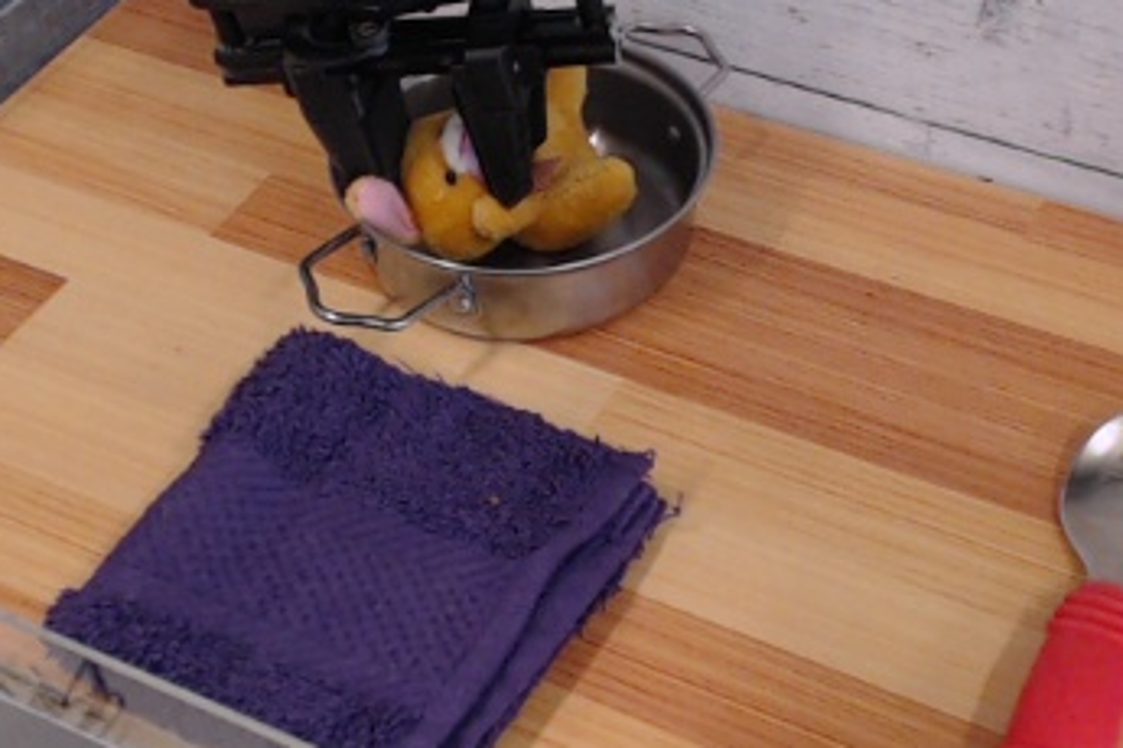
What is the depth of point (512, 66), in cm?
46.3
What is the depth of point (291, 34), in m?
0.48
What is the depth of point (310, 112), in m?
0.48
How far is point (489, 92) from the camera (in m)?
0.47
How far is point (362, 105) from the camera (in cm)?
49.0
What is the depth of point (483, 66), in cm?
46.3
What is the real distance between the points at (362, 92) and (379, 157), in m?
0.02
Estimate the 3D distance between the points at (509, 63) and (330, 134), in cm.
5.4
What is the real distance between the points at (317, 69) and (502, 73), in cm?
4.6
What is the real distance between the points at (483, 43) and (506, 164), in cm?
3.6
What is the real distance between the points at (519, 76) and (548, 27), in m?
0.01
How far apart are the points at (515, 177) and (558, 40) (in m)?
0.04
